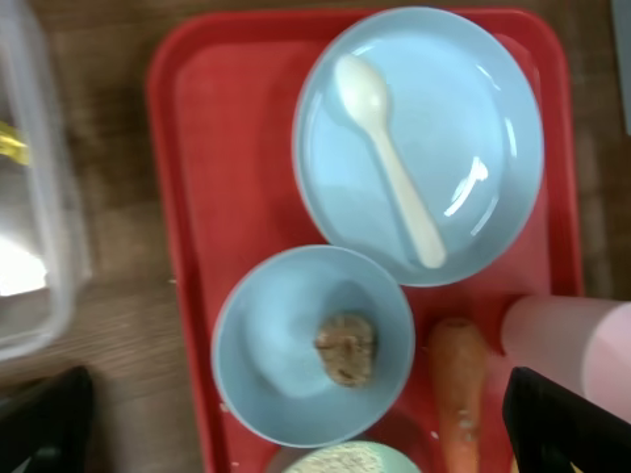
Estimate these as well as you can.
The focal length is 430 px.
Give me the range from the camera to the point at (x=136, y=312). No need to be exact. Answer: 263 mm
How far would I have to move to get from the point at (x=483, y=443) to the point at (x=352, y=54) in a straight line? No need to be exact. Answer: 306 mm
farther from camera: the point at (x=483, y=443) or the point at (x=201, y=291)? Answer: the point at (x=483, y=443)
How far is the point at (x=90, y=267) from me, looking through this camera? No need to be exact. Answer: 254 mm
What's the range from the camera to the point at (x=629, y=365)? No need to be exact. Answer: 289 mm
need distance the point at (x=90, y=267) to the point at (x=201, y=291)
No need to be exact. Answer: 68 mm
